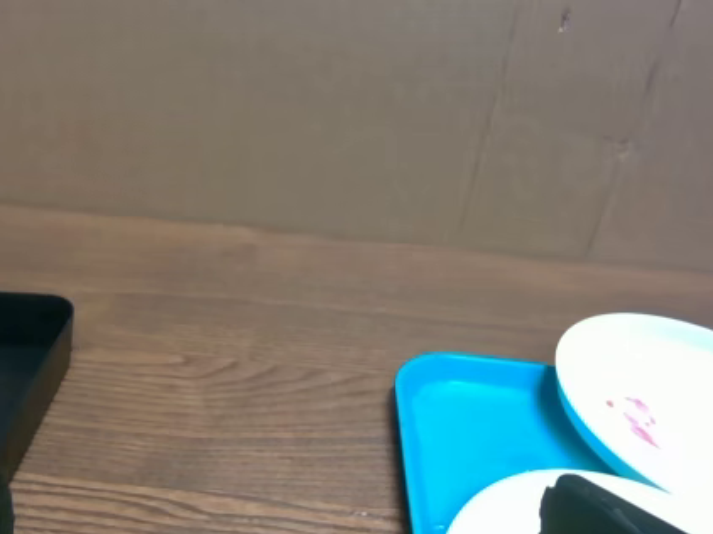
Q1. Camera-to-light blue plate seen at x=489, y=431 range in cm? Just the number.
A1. 35.5

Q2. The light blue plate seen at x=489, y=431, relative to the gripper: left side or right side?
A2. right

